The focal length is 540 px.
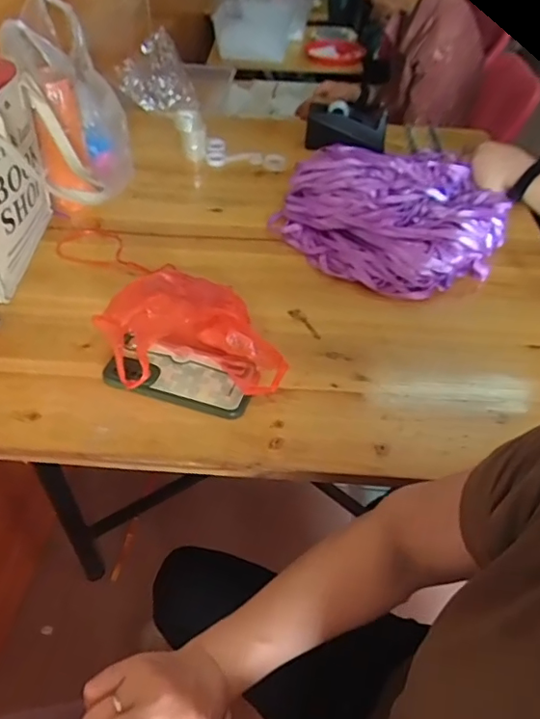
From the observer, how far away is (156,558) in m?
1.265

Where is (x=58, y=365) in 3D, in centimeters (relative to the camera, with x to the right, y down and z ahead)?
(-24.1, 0.7, 61.9)

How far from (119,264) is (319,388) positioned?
1.135 ft

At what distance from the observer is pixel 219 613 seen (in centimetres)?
73.8

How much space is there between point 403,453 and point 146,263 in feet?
1.527

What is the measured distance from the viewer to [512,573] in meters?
0.299

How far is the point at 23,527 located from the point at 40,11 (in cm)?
97.3

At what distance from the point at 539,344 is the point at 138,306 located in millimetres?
497

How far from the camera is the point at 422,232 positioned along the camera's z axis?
2.483 ft

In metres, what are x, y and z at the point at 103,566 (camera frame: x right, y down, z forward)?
(-0.370, 0.460, 1.206)

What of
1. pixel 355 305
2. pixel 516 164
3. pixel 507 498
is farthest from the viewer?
pixel 516 164

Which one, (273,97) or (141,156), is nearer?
(141,156)

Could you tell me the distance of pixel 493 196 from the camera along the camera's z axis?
2.817 feet

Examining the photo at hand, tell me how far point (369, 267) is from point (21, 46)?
1.956 ft

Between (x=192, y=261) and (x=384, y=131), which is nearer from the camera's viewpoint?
(x=192, y=261)

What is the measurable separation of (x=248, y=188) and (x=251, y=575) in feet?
2.048

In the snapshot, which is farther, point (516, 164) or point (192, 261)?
point (516, 164)

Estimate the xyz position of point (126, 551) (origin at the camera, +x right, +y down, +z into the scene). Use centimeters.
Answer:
(-32.8, 44.1, 124.3)

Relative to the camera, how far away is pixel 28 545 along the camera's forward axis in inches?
45.21

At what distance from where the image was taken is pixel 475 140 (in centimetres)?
113.1

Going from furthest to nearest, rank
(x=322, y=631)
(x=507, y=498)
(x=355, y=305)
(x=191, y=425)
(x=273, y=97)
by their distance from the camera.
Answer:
(x=273, y=97)
(x=355, y=305)
(x=191, y=425)
(x=322, y=631)
(x=507, y=498)

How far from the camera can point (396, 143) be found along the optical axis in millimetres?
1074

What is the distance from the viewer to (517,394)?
2.022 feet
